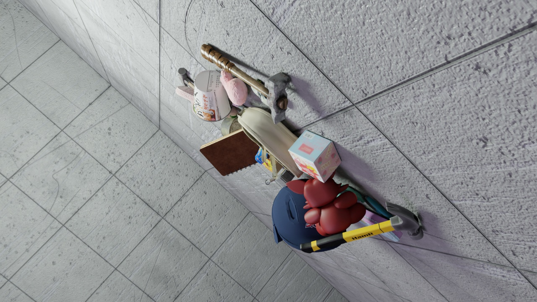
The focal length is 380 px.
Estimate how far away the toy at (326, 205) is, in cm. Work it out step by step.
Edge pixels: (311, 178), (339, 233)
Physical size: about 17.1 cm
Size in pixels = sqrt((339 - 311)^2 + (233 - 178)^2) = 62 px
Distance = focal length * physical size / size in pixels = 380 * 17.1 / 62 = 104.8 cm
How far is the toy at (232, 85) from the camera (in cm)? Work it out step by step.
Edge pixels: (223, 69), (241, 105)
Physical size: about 11.2 cm
Size in pixels = sqrt((241 - 223)^2 + (105 - 69)^2) = 40 px
Distance = focal length * physical size / size in pixels = 380 * 11.2 / 40 = 106.4 cm
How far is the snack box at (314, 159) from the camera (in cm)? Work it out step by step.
Edge pixels: (295, 141), (334, 171)
Physical size: about 13.0 cm
Size in pixels = sqrt((334 - 295)^2 + (171 - 141)^2) = 49 px
Distance = focal length * physical size / size in pixels = 380 * 13.0 / 49 = 100.8 cm
